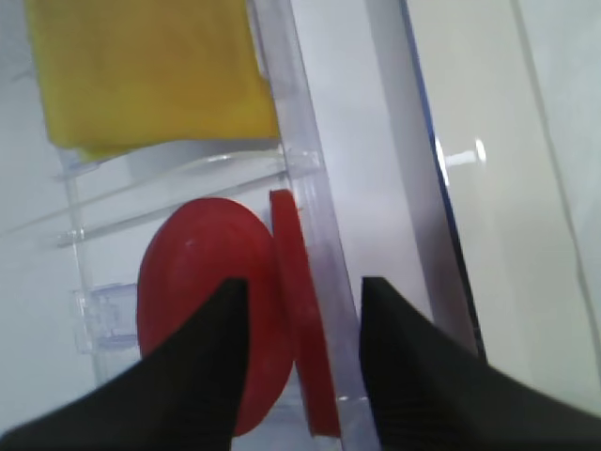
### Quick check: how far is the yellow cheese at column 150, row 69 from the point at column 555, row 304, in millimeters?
165mm

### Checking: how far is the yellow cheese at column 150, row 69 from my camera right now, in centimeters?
16.8cm

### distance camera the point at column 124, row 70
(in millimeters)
161mm

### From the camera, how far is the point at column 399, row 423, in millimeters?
84mm

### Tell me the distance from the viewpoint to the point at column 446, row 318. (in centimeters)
18.0cm

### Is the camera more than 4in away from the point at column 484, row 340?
Yes

